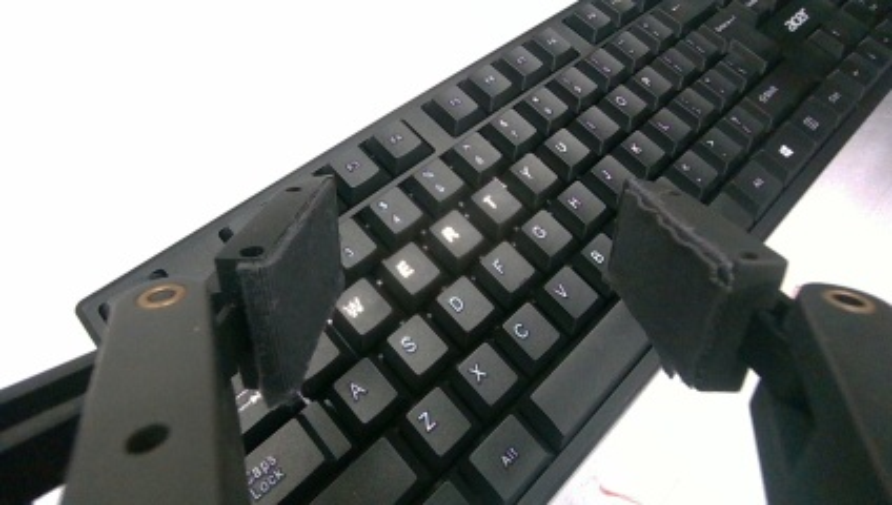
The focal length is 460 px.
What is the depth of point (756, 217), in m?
0.17
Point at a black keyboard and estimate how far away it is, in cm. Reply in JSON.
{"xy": [484, 362], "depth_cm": 13.1}
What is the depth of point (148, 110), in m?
0.18
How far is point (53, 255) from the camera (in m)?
0.15
